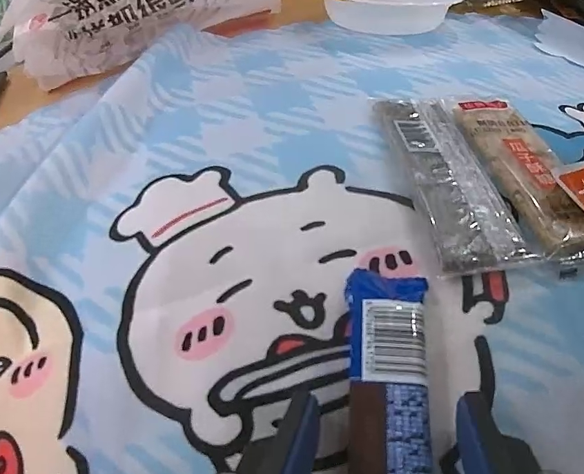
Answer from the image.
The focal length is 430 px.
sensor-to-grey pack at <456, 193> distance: 17.5 centimeters.
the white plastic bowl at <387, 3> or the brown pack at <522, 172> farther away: The white plastic bowl.
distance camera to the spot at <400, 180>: 19.6 centimeters.
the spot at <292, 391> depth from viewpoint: 13.1 centimeters.
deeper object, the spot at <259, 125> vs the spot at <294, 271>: The spot at <259, 125>.
